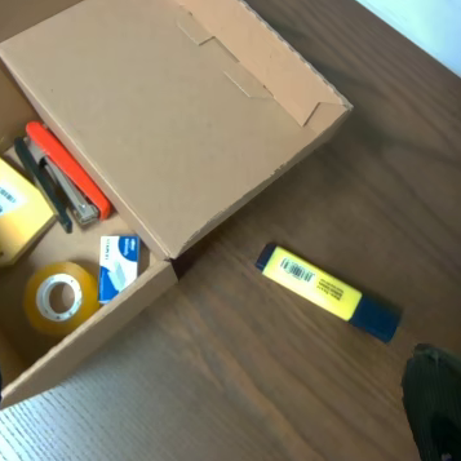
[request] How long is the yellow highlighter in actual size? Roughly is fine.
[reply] Approx. 12 cm
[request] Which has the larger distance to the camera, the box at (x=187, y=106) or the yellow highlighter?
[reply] The yellow highlighter
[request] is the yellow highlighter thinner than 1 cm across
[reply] No
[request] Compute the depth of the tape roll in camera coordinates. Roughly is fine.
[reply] Approx. 32 cm
